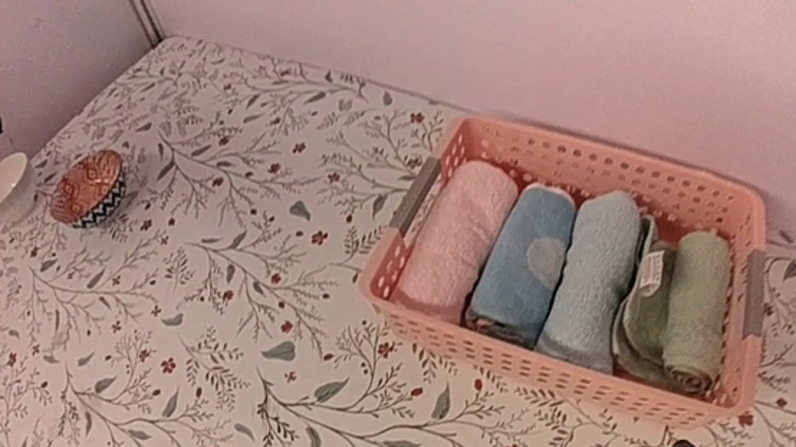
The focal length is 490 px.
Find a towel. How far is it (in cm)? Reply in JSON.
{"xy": [510, 301], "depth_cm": 36.5}
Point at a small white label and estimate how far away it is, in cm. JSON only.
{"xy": [651, 268], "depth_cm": 34.9}
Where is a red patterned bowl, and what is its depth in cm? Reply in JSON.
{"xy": [89, 193], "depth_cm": 53.5}
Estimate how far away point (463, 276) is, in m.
0.381
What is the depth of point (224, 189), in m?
0.536
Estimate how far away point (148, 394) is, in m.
0.390
